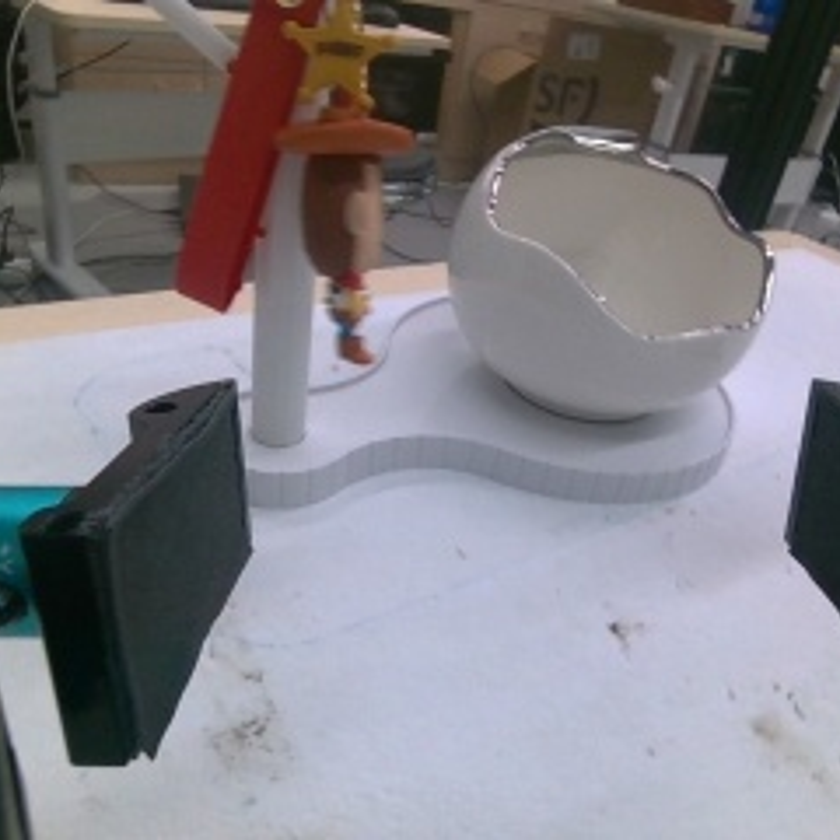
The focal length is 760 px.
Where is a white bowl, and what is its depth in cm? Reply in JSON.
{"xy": [614, 278], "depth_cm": 37.4}
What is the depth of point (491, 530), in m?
0.280
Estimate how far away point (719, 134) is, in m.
2.318
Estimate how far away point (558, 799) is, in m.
0.194
